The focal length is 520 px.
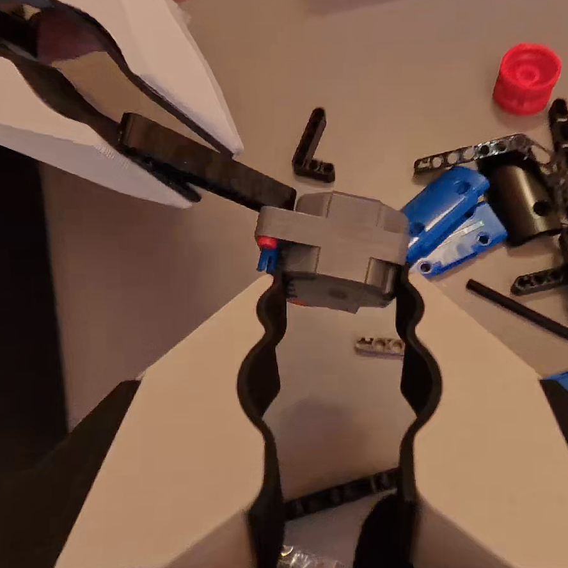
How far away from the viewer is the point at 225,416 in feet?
0.279

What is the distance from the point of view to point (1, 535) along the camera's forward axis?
6.8 cm

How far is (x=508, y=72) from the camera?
27.1cm

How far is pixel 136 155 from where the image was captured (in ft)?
0.436

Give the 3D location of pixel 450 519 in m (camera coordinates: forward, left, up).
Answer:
(0.064, -0.023, -0.032)

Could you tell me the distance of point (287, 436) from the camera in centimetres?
23.0

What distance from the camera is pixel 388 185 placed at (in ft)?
0.892

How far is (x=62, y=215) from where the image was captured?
296 millimetres

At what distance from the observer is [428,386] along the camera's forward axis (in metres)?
0.094

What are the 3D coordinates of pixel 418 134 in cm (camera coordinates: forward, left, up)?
(28.2, -7.6, 8.1)

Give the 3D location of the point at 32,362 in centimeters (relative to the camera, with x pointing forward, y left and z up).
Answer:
(25.0, 11.3, -3.8)

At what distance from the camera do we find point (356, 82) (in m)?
0.302
